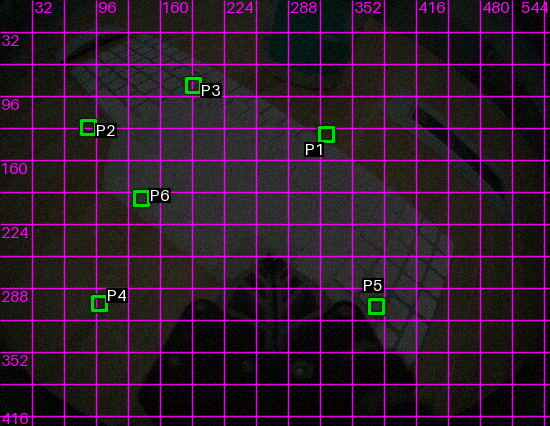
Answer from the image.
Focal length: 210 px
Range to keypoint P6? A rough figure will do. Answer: Depth: 0.12 meters.
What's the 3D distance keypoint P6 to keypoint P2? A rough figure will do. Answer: About 0.10 meters apart.
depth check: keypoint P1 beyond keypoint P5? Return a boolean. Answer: true
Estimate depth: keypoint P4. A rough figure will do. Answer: Estimated at 0.10 meters.
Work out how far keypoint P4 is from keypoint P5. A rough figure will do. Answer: It comes to 0.16 meters.
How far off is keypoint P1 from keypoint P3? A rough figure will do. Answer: Estimated: 0.13 meters.
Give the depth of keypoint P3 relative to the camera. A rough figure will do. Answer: About 0.18 meters.
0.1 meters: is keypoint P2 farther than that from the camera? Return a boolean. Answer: true
